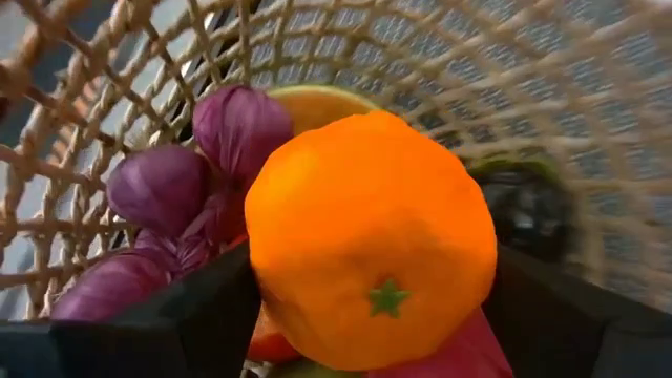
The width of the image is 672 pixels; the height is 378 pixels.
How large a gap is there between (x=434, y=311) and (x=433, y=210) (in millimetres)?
25

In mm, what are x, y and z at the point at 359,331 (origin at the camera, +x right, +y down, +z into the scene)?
(5, 34, 84)

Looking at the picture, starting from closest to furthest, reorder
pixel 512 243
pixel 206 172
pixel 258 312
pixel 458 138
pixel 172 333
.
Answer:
pixel 172 333 → pixel 258 312 → pixel 206 172 → pixel 512 243 → pixel 458 138

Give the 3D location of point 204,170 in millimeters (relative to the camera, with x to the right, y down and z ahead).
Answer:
(-51, -8, 128)

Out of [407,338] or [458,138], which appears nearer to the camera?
[407,338]

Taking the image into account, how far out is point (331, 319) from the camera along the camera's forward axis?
0.083m

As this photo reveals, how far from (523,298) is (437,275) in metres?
0.021

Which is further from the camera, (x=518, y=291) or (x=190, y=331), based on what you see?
(x=518, y=291)

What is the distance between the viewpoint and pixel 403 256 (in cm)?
7.9

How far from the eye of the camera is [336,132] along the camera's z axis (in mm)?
87

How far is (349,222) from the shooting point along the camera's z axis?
77mm

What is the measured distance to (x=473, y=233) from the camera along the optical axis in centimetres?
8.2

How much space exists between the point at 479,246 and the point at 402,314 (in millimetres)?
25

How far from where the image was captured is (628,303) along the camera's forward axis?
0.210 feet

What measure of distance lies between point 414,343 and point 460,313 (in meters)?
0.014

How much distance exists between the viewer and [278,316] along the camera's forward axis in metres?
0.088

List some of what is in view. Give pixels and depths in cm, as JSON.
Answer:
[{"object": "orange", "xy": [370, 240], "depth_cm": 7.7}]

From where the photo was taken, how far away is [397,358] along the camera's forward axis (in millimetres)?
87
